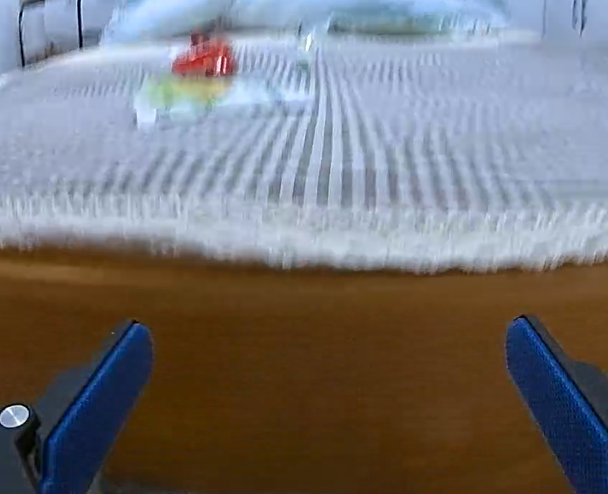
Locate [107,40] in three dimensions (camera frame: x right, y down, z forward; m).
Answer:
(-0.778, -0.773, 1.468)

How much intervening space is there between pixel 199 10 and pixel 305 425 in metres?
1.518

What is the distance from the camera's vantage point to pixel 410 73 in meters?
0.551

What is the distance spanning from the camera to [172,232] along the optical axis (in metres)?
0.225

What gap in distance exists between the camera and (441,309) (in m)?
0.223

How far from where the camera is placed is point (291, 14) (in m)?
1.203

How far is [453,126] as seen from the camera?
0.336 meters

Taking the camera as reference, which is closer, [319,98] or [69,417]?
[69,417]

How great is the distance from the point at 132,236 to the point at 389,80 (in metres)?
0.404

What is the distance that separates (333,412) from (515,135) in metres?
0.246

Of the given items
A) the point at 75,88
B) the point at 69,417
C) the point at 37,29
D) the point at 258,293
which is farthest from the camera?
the point at 37,29

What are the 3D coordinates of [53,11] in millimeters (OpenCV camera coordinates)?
(-1309, -1148, 1768)

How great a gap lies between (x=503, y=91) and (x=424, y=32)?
750 mm

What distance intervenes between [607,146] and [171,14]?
1.537m

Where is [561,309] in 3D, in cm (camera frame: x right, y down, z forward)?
(14.4, 3.9, 22.0)

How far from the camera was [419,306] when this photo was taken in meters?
0.223

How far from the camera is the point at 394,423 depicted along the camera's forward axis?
27.3 centimetres

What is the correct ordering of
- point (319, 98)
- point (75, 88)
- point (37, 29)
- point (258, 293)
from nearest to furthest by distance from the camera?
point (258, 293), point (319, 98), point (75, 88), point (37, 29)

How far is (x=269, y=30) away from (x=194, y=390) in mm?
1296

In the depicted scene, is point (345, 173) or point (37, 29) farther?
point (37, 29)

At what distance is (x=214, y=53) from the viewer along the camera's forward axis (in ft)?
1.821

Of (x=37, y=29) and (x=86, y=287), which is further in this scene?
(x=37, y=29)

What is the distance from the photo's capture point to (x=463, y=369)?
0.804 feet
